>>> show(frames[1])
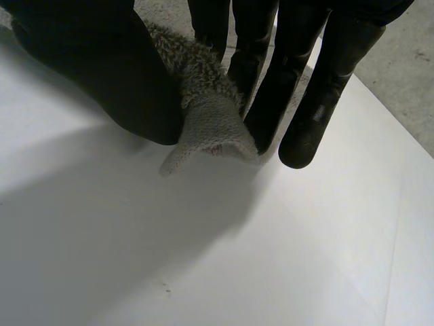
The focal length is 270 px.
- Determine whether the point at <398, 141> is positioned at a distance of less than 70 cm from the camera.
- yes
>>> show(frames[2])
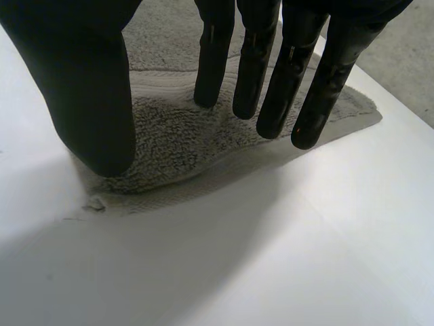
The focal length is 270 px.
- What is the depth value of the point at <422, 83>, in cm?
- I'd estimate 54.5 cm.
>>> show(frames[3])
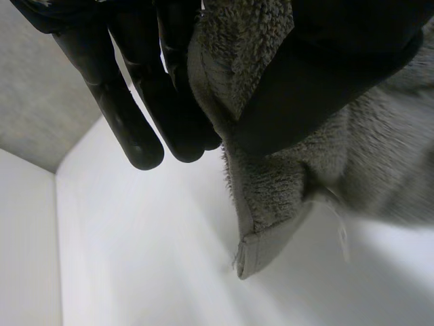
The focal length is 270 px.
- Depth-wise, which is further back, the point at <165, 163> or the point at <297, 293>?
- Probably the point at <165, 163>.
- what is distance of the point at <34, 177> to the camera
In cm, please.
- It's 62.1 cm away.
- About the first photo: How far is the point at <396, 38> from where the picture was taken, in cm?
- Roughly 54.2 cm from the viewpoint.
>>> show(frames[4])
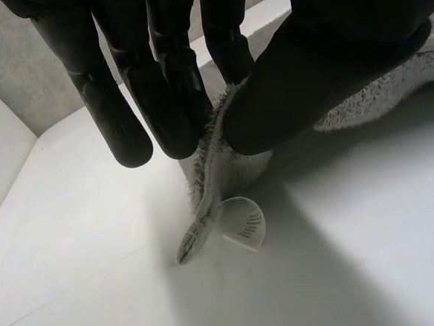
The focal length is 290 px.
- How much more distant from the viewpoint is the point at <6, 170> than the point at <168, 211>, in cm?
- by 26.1 cm
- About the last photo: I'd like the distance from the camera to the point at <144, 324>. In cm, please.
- The point at <144, 324> sits about 16.4 cm away.
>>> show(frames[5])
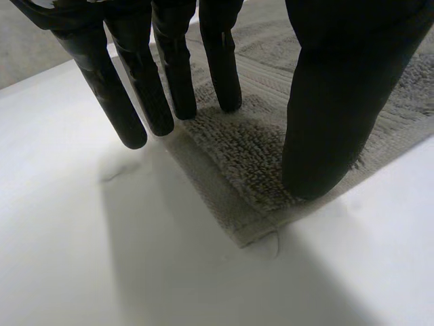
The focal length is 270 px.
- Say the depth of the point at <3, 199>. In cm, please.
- Approximately 23.2 cm.
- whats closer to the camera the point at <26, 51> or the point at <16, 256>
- The point at <16, 256>, I think.
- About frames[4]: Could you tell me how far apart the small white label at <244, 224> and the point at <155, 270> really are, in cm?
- ~6.7 cm
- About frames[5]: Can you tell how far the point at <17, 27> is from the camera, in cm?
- Roughly 54.7 cm.
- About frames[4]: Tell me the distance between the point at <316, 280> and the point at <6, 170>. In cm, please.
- Estimated: 54.4 cm.
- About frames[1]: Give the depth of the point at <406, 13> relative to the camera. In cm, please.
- It's roughly 52.2 cm from the lens.
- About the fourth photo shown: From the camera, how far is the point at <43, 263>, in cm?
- Estimated at 25.4 cm.
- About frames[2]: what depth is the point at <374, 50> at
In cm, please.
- About 58.4 cm.
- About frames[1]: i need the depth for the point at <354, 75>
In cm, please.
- 60.6 cm.
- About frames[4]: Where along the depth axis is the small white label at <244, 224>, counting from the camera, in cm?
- The depth is 18.2 cm.
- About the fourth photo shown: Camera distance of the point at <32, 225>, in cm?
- 32.2 cm.
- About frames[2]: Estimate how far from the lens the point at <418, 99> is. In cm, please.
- That's 55.5 cm.
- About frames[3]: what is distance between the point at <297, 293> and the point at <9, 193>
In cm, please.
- 56.6 cm
